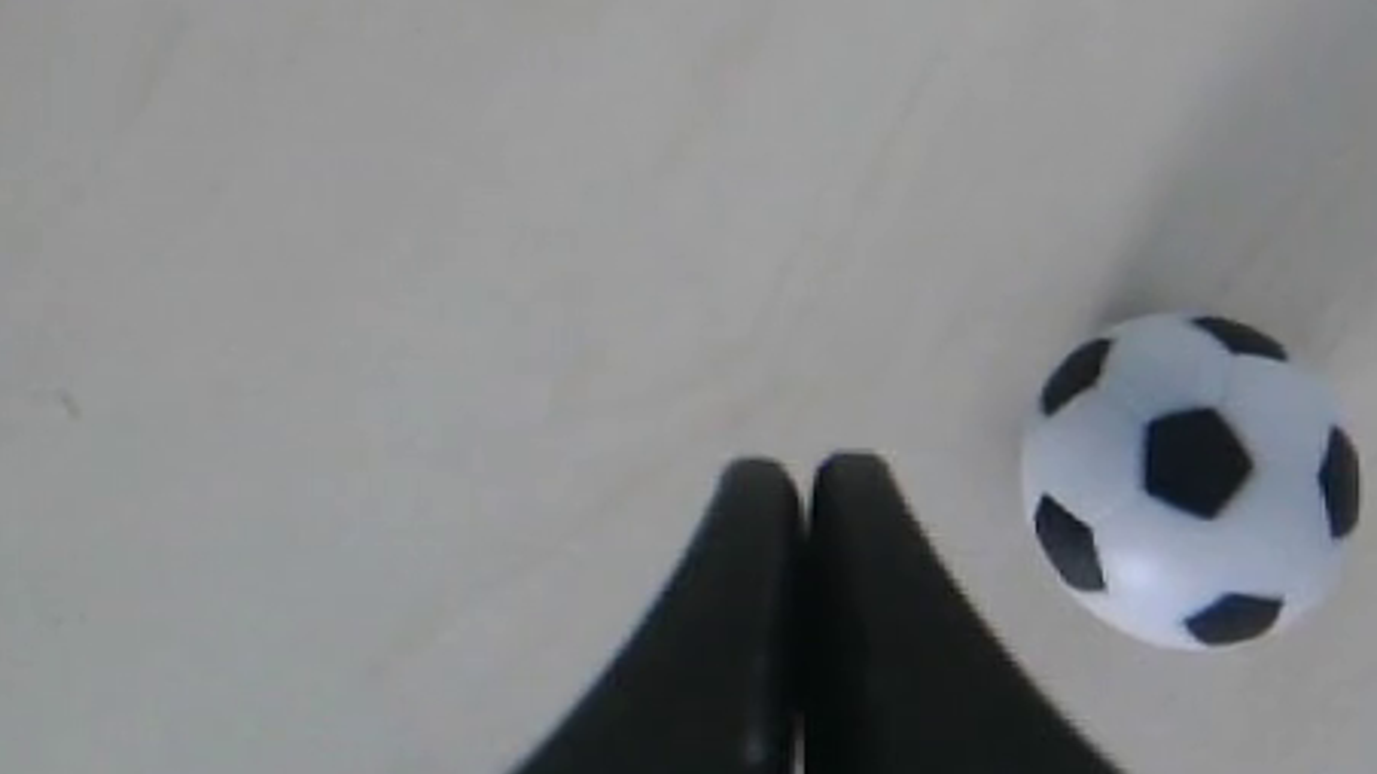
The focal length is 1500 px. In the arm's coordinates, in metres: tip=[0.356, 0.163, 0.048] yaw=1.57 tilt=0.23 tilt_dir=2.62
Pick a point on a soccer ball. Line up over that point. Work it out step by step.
Soccer ball: pixel (1189, 479)
Going straight down, the gripper lands at: (750, 359)
Error right in the image: about 0.040 m
Error up in the image: about -0.002 m
Image right, in the arm's axes = (cos(yaw), sin(yaw)) = (cos(1.57), sin(1.57)) = (0.001, 1.000)
Image up, in the arm's axes = (-sin(yaw), cos(yaw)) = (-1.000, 0.001)
Move = error right * image right + error up * image up = 0.040 * (0.001, 1.000) + (-0.002) * (-1.000, 0.001) = (0.002, 0.040) m
New position = tip + move = (0.356, 0.163) + (0.002, 0.040) = (0.358, 0.203) m
Length of the move = sqrt(0.002^2 + 0.040^2) = 0.040 m
Already lined up (within 0.02 m)? 0.040 >= 0.02, so no
